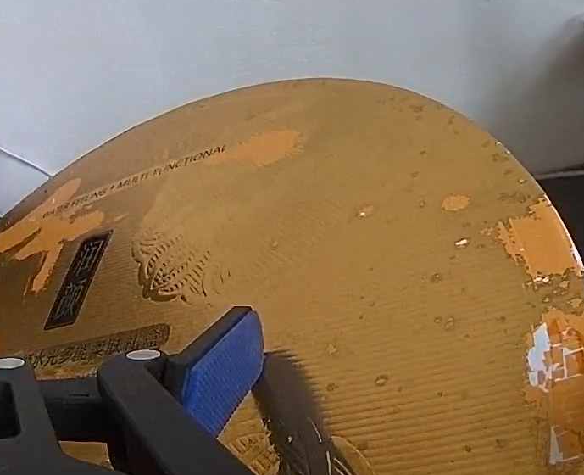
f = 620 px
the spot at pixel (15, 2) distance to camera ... 60.1 centimetres.
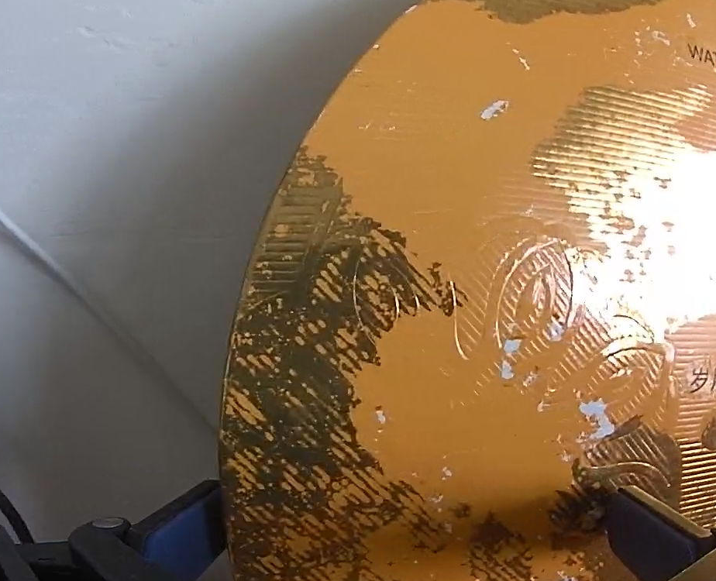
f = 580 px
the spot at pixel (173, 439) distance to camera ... 20.7 centimetres.
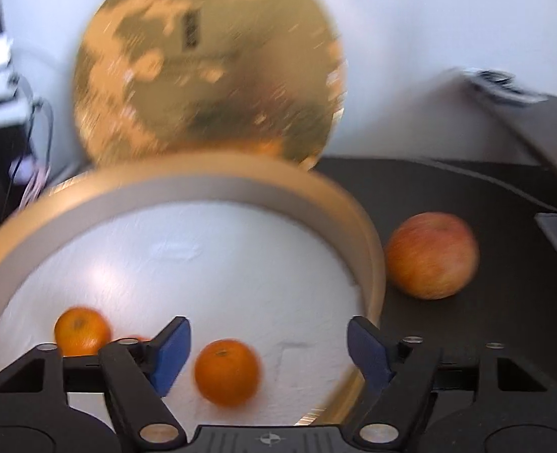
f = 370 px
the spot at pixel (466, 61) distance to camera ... 46.1 centimetres.
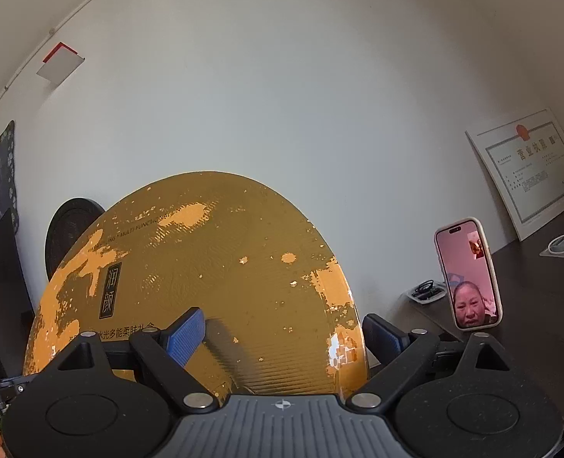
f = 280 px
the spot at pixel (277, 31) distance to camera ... 69.2 centimetres.
